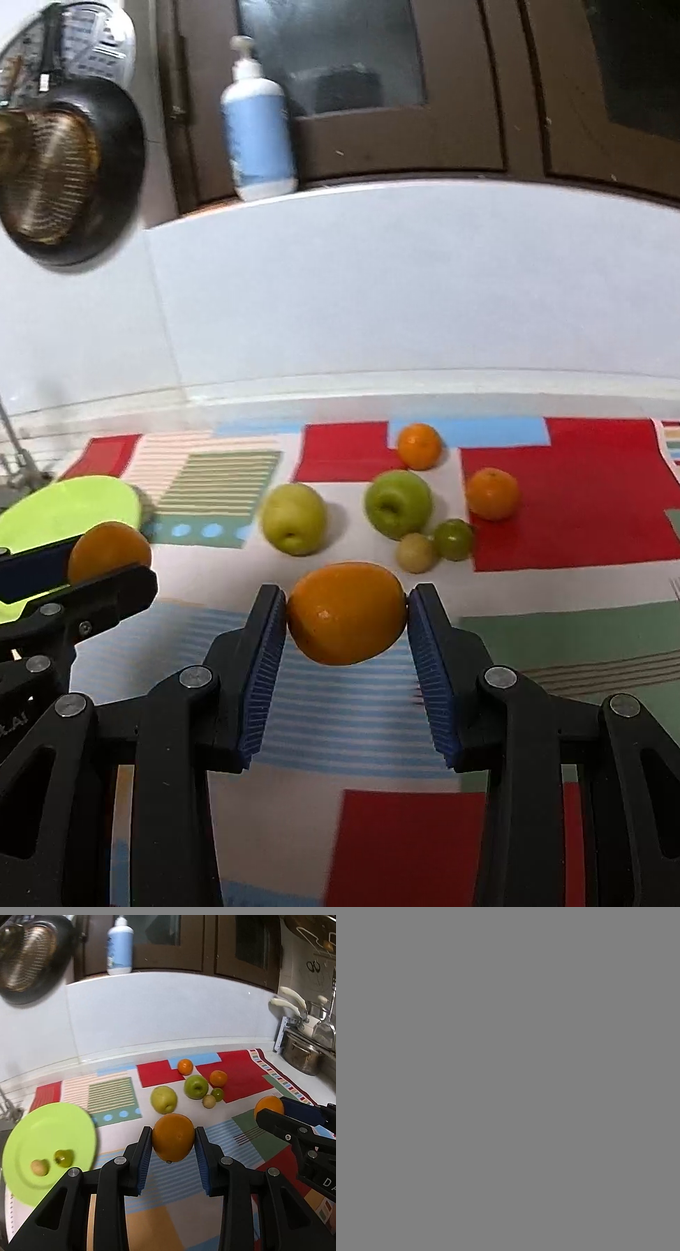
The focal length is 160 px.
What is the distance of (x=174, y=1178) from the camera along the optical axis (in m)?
0.190

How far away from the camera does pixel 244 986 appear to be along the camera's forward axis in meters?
0.385

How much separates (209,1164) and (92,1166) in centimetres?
20.4

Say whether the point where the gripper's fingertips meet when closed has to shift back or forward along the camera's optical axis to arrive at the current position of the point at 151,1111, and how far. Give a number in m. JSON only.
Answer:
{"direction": "forward", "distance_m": 0.166}

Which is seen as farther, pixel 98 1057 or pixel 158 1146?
pixel 98 1057

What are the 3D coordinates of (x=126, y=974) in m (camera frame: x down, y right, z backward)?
(-0.247, -0.095, -0.290)

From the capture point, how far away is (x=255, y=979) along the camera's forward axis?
0.441 m

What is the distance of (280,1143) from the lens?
0.223m

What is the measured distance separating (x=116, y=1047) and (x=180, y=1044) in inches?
6.97

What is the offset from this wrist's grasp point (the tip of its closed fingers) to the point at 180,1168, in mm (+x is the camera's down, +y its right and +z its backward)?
(81, 14, -74)

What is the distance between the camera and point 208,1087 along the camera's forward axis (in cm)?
31.1

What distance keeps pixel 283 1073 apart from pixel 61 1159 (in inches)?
24.28

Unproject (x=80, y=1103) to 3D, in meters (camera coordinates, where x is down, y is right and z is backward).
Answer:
(0.043, -0.190, -0.306)

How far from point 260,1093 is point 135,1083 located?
0.995 feet

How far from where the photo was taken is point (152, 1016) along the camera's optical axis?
37.0cm

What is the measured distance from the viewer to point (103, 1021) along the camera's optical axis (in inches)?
13.25

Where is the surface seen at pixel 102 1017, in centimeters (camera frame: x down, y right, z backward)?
(-15.6, -15.3, -32.8)

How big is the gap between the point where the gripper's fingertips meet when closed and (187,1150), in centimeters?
2.9

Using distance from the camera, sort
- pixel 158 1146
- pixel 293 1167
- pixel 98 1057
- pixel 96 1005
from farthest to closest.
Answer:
pixel 98 1057, pixel 96 1005, pixel 293 1167, pixel 158 1146

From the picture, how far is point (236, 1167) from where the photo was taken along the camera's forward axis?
6.5cm

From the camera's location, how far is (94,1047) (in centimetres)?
36.4

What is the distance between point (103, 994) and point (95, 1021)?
0.226 ft

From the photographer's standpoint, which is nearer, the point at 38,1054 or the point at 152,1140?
the point at 152,1140

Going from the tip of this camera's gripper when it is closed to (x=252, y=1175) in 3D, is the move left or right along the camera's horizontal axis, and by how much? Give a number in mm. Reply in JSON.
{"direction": "right", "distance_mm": 38}

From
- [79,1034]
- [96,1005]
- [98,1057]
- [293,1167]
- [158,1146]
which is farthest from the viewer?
[98,1057]

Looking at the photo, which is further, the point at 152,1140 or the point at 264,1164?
the point at 264,1164

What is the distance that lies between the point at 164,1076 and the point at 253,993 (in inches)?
15.82
